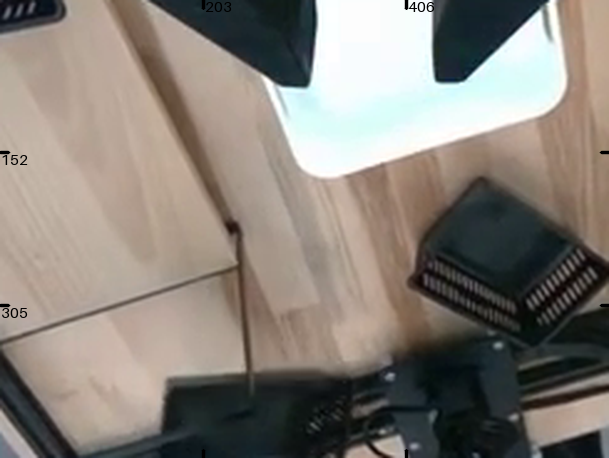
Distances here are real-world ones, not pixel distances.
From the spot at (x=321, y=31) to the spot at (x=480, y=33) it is twenty-one inches.
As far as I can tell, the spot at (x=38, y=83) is twenty-two inches from the camera.
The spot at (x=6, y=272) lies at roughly twenty-five inches from the camera.
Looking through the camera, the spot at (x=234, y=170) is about twenty-six inches away.
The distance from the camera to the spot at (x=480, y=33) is three inches.
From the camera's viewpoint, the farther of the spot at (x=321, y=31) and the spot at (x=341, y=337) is the spot at (x=341, y=337).
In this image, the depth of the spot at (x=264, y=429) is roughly twenty-three inches.
